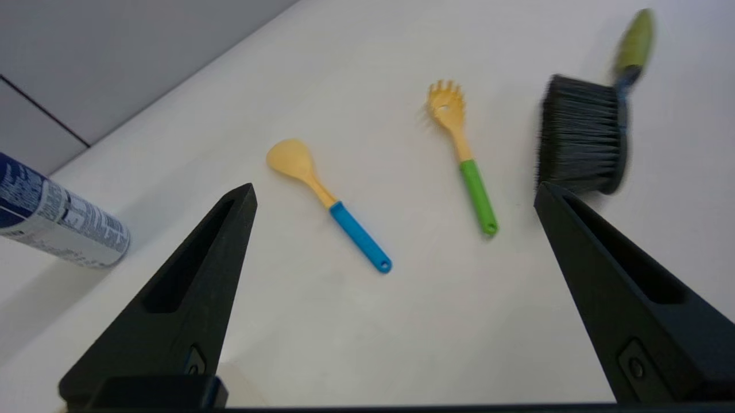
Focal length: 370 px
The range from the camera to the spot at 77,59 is 35 cm.
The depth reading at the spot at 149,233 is 36 cm.
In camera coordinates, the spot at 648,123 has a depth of 40 cm.
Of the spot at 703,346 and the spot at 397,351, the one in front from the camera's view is the spot at 703,346.
